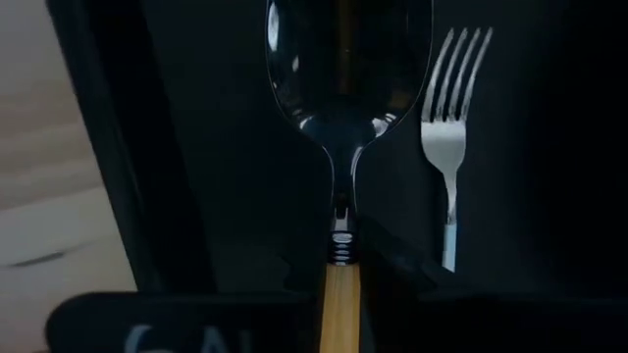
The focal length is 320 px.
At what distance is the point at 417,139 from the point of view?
12.8 cm

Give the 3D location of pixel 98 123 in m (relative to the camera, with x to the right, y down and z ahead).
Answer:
(-0.075, -0.019, 0.108)

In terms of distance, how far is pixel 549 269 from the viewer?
152 millimetres

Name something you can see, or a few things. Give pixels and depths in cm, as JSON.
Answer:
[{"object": "spoon", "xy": [345, 68], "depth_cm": 9.8}]

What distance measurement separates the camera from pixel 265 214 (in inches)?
5.08

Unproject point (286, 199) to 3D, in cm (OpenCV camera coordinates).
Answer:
(-1.2, 0.8, 12.7)

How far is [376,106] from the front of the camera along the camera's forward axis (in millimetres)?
101

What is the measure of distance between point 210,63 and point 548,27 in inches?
5.36

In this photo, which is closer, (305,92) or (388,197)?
(305,92)

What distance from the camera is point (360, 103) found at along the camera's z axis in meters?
0.101

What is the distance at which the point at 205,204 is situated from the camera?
0.125 m

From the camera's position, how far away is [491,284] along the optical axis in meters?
0.147

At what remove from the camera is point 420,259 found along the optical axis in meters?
0.074

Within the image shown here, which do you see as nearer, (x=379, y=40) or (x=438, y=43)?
(x=379, y=40)

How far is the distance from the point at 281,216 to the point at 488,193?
9.1 cm

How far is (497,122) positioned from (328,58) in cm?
8.2

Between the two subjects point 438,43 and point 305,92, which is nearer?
point 305,92

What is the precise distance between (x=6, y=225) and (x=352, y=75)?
0.422ft
